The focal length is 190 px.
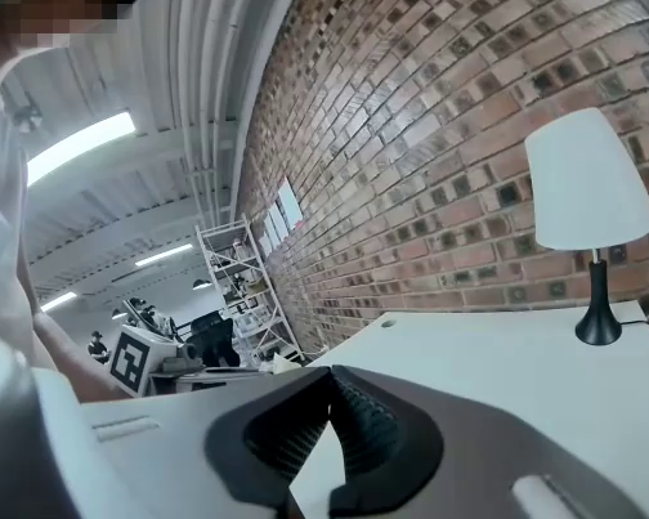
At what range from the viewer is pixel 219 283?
7.316ft

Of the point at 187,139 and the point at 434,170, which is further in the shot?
the point at 187,139

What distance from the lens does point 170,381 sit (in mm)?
150

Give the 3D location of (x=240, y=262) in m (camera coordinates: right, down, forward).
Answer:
(-1.032, 0.024, 2.274)

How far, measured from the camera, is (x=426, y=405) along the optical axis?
0.06 meters

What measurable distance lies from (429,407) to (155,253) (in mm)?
5140

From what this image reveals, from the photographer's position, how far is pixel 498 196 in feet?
1.14

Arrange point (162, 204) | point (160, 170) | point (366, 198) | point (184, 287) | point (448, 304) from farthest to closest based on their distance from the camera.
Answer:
point (184, 287)
point (162, 204)
point (160, 170)
point (366, 198)
point (448, 304)

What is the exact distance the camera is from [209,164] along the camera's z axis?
200.2cm

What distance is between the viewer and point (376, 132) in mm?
569

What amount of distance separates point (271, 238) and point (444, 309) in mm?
1615

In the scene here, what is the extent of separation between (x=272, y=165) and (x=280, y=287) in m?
1.32

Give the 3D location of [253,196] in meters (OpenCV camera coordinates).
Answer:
(-0.750, -0.668, 1.947)

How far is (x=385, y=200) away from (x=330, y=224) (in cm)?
36.6

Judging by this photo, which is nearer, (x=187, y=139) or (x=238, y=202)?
(x=187, y=139)

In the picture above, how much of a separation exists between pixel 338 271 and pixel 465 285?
64.4cm

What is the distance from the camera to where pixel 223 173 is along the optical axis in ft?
9.01

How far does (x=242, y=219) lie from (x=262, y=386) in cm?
262.3

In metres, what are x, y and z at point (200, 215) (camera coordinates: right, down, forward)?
(-2.190, -0.794, 3.091)

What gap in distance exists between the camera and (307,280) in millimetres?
1426

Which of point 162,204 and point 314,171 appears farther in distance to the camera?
point 162,204

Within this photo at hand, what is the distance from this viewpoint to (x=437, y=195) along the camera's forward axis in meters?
0.48

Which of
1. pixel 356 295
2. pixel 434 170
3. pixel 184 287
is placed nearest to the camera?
pixel 434 170
